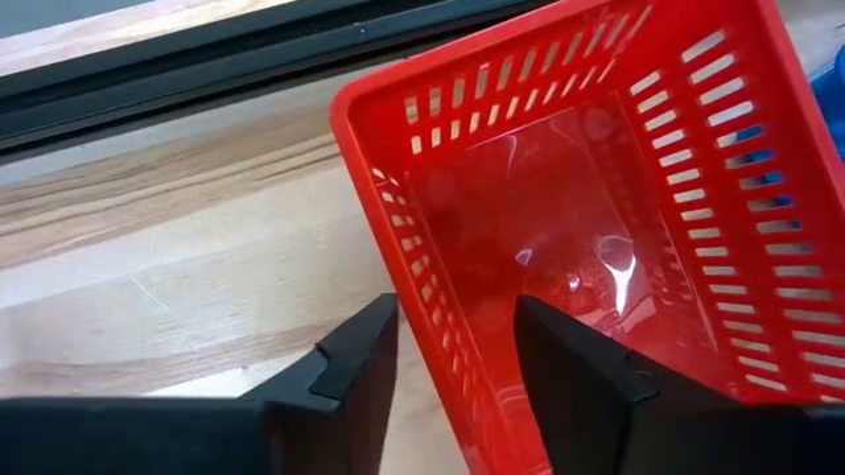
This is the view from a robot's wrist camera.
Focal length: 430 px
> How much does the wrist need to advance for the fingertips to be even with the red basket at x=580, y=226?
~5.5 cm.
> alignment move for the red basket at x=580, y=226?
Right: 4.7 cm and up: 0.6 cm.
